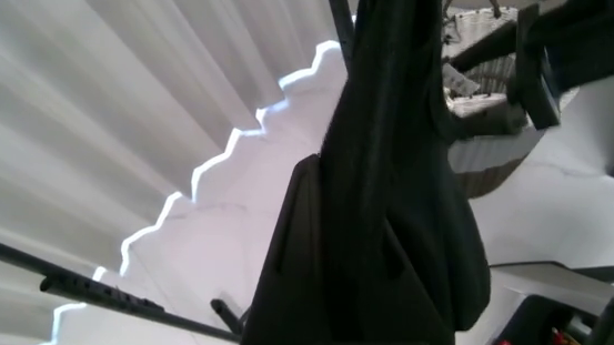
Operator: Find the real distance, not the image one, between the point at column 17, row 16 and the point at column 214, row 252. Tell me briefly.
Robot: About 93 centimeters, straight-line.
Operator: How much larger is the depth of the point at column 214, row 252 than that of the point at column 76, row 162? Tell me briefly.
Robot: Just about 18 centimeters.
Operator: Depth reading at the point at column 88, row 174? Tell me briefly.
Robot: 122 centimeters, roughly.
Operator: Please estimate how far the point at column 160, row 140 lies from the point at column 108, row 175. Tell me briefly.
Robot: approx 23 centimeters
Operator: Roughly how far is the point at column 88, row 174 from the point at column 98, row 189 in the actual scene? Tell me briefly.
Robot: Looks like 7 centimeters.
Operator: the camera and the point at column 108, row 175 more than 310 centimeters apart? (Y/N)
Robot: N
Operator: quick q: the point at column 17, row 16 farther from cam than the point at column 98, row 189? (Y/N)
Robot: N
